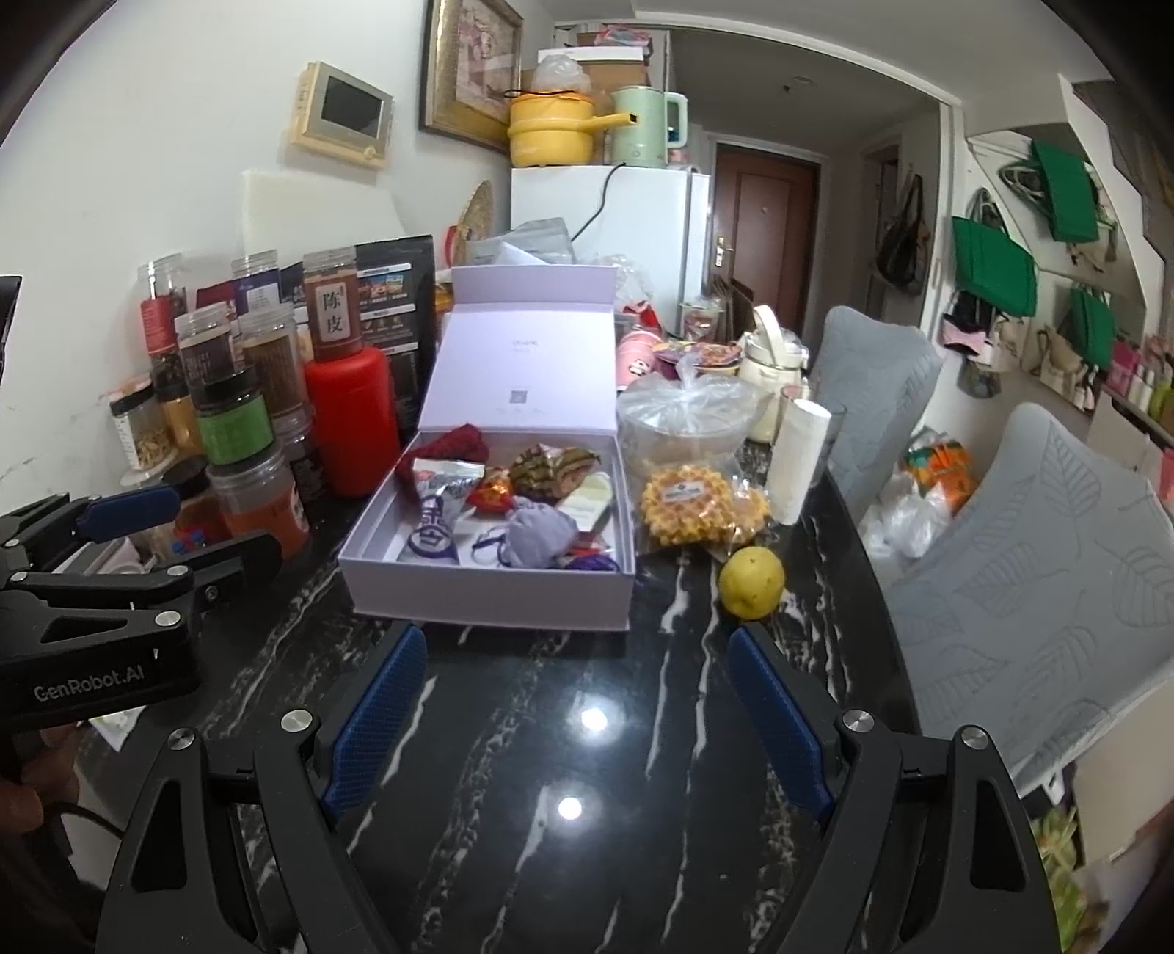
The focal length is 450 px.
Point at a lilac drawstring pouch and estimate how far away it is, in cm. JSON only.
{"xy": [535, 539], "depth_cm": 35.8}
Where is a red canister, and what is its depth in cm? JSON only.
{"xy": [348, 418], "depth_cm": 41.7}
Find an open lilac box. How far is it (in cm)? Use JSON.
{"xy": [483, 599], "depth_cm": 31.5}
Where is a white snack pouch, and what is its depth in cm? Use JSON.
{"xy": [434, 531], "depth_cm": 35.4}
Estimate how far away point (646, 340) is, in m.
0.689
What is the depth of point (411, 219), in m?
0.731
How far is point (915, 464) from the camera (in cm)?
155.9
